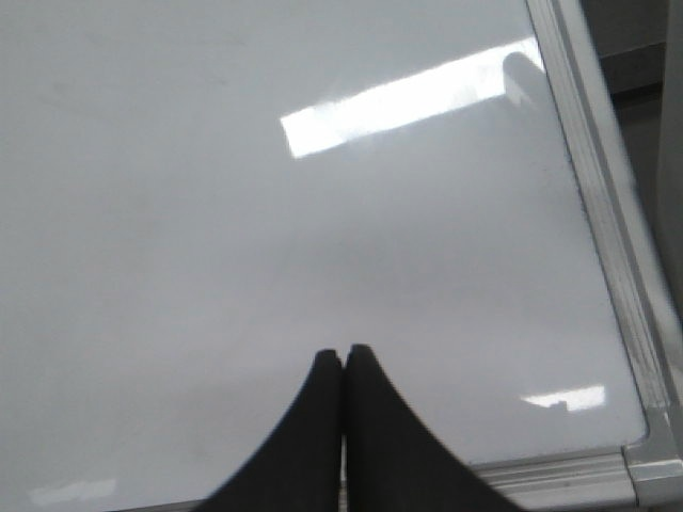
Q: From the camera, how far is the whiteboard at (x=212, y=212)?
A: 244 millimeters.
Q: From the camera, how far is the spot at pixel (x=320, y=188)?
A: 237 millimeters.
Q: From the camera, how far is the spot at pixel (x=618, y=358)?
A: 197 millimeters.
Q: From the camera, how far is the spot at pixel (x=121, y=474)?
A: 229 millimeters.
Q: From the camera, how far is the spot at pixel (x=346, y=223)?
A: 232 millimeters.
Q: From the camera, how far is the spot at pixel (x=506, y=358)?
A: 206 millimeters.
